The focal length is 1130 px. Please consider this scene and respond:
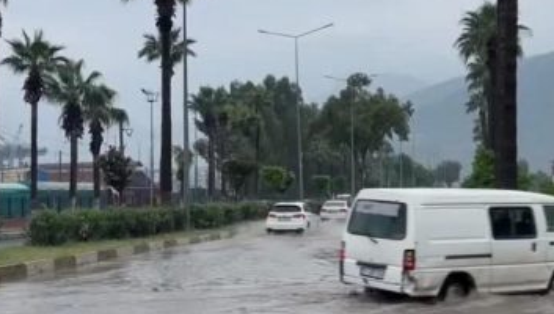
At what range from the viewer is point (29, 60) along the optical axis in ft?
197

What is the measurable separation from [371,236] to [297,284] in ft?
12.5

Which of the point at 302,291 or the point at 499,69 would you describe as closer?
the point at 302,291

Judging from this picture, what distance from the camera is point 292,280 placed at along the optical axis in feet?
71.9

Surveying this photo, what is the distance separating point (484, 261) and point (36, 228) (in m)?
18.9

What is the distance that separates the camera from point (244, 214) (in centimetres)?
6728

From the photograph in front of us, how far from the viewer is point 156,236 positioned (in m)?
42.1

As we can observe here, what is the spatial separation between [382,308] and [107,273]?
10080mm

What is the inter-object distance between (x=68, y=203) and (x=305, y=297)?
54.4 meters

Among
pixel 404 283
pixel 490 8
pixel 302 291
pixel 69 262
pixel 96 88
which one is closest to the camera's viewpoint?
pixel 404 283

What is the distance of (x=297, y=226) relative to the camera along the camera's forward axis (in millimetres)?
48171

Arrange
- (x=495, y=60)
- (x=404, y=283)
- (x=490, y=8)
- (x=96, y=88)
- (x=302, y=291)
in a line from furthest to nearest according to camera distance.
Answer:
(x=96, y=88)
(x=490, y=8)
(x=495, y=60)
(x=302, y=291)
(x=404, y=283)

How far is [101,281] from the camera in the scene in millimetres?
22483

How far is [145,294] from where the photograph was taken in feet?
63.2

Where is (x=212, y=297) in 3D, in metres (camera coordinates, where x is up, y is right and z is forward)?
(-2.32, -1.06, 18.58)

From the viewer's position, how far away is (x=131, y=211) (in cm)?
3994

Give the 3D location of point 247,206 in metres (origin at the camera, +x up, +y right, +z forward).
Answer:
(-3.01, -1.82, 68.68)

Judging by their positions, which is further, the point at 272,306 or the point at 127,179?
the point at 127,179

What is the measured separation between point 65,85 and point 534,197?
170 ft

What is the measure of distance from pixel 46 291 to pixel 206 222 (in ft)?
102

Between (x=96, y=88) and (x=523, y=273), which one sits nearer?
(x=523, y=273)

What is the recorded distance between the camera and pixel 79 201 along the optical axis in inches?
2881

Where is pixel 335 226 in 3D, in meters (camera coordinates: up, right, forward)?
(-3.48, 2.87, 56.61)
